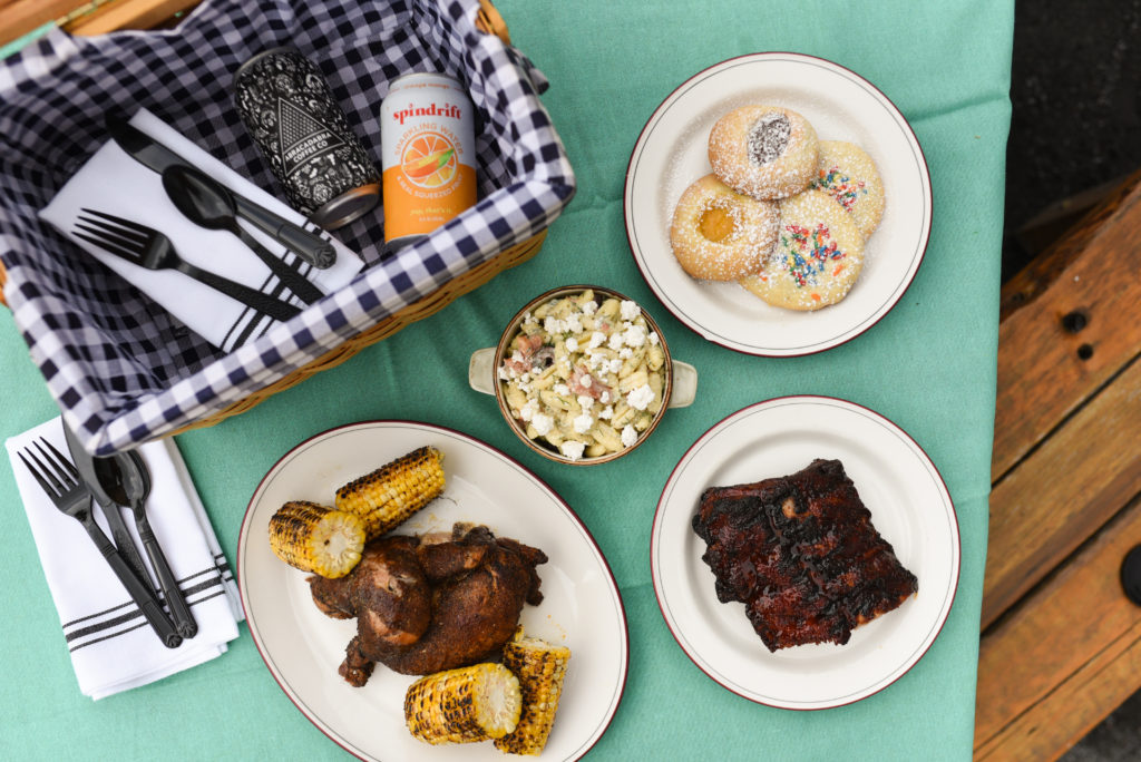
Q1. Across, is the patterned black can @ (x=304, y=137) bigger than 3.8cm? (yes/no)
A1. Yes.

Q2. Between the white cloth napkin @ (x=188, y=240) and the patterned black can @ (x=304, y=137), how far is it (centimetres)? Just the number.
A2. 10.6

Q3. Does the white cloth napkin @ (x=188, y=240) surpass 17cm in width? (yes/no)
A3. No.

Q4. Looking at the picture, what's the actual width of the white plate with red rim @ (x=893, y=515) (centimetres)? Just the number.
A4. 23.7

